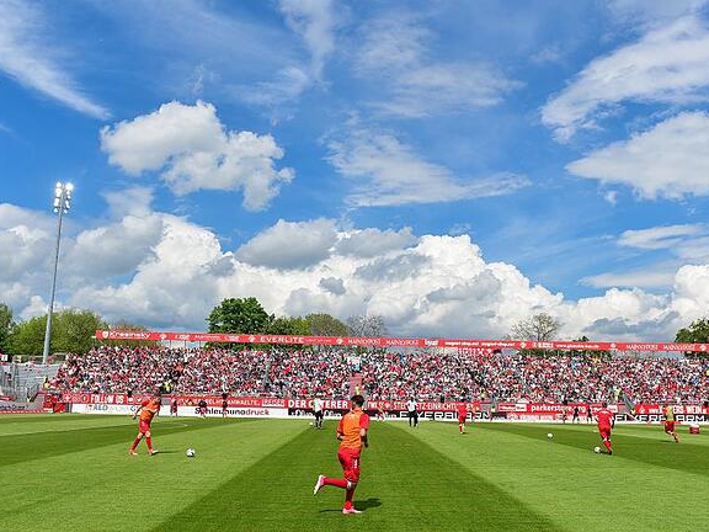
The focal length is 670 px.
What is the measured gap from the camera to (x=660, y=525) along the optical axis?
11149 mm

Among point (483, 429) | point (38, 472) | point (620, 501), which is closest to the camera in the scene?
point (620, 501)

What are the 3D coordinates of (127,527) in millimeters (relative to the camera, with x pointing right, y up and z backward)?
(-3420, -3941, -10088)

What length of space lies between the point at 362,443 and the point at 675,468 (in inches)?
473

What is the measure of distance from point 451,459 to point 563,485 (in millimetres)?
5819

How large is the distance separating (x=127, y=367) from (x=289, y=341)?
17.7 m

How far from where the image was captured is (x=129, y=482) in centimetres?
1476

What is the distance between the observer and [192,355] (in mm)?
76326

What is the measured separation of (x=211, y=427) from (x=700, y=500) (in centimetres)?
2763

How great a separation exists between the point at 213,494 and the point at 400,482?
4646 millimetres

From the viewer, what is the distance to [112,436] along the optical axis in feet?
94.3

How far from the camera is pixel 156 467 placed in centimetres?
1751

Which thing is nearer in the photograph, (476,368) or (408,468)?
(408,468)

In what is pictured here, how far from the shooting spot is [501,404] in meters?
62.6

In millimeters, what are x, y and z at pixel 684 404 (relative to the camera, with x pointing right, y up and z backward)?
(31313, -13151, -64613)

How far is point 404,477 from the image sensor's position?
16.7 metres

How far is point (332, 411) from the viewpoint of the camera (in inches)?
2426

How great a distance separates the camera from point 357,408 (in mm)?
12229

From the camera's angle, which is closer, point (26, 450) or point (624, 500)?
point (624, 500)

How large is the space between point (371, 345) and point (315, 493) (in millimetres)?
60304

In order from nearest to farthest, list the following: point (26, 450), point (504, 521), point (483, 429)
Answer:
point (504, 521) < point (26, 450) < point (483, 429)

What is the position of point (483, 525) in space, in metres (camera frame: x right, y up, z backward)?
(2.04, -4.12, -10.77)
